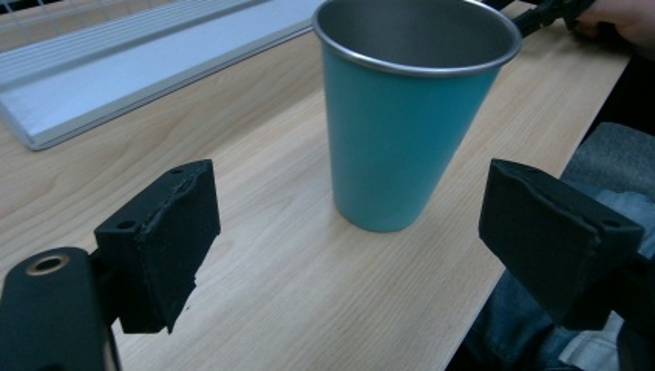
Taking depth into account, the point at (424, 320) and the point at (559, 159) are one hundred seventy-seven millimetres apart.
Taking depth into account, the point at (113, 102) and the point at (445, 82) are two hundred sixty-seven millimetres apart.
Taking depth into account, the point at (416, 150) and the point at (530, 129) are one hundred eighty-five millimetres apart.
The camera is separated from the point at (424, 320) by one hundred seventy millimetres.
